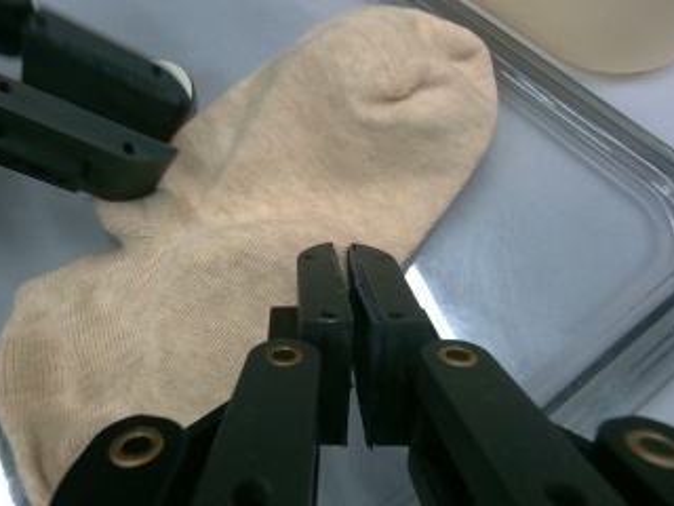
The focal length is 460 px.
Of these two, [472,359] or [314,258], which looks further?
[314,258]

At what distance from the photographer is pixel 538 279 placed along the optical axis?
0.118 m

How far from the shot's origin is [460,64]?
110mm

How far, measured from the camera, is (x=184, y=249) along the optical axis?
9.5 centimetres

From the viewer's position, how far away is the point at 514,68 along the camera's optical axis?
145 millimetres

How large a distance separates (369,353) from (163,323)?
0.148 feet

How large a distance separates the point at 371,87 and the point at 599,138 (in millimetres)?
75

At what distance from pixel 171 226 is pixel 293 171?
0.099 ft

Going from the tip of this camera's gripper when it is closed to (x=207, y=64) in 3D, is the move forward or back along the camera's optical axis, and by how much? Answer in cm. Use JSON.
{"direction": "forward", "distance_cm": 4.6}

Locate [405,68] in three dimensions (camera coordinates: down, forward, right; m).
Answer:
(-0.040, 0.100, 0.015)

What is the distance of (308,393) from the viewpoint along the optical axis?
0.059m

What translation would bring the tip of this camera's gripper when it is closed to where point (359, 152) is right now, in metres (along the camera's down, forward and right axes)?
(-0.029, -0.011, 0.005)

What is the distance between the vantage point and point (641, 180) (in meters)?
0.127

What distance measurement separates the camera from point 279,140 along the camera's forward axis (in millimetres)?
103

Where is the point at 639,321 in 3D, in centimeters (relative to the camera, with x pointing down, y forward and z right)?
(1.6, 11.1, 7.0)

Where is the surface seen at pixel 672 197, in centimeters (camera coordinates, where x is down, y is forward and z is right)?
(-1.4, 12.4, 8.6)

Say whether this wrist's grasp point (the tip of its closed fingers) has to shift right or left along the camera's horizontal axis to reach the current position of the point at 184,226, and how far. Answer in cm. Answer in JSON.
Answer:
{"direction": "left", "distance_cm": 3.5}

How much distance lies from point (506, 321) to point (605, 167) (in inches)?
2.09

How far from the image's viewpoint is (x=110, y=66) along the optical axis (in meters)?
0.107

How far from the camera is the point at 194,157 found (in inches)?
4.18

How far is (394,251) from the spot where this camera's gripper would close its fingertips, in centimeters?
1.8

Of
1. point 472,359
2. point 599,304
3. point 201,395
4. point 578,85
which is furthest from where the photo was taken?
point 578,85

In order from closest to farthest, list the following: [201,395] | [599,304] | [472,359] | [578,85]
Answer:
[472,359] < [201,395] < [599,304] < [578,85]

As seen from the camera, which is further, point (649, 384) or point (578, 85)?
point (578, 85)

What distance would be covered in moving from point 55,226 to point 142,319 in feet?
0.217

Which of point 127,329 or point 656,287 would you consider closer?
point 127,329
